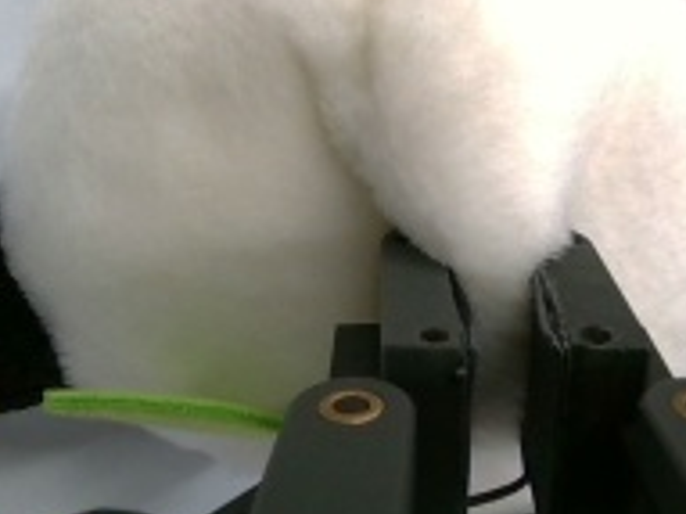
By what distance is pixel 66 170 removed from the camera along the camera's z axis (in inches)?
4.08

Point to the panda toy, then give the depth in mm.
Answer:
(371,116), 92 mm

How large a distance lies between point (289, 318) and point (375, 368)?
0.086 ft

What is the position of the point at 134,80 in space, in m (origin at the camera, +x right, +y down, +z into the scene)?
(-0.025, -0.022, 0.098)

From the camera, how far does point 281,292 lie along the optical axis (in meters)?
0.104

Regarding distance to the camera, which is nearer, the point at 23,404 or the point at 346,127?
the point at 346,127

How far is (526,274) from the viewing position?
0.302 feet

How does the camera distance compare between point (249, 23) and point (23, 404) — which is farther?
point (23, 404)

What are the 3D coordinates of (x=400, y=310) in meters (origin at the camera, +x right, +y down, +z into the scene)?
(0.006, 0.006, 0.083)

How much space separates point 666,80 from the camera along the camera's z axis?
0.337 ft

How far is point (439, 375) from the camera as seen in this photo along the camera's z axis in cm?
7.6

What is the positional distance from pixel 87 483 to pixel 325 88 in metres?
0.099

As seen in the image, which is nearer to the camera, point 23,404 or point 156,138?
point 156,138

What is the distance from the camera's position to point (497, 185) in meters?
0.089

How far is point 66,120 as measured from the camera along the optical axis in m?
0.102

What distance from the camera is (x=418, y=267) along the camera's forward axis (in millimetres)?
92

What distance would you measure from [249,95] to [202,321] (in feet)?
0.106

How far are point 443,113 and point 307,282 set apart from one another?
30mm
